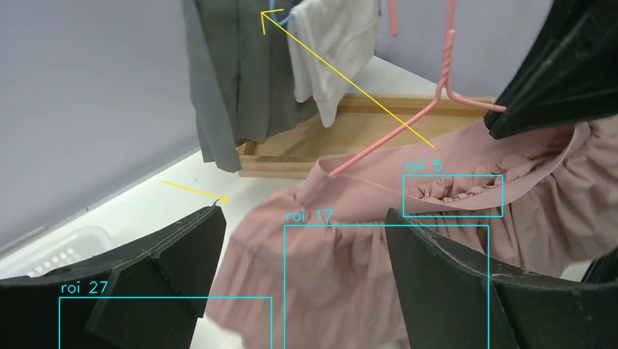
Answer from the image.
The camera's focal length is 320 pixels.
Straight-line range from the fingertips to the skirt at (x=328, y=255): 11 centimetres.
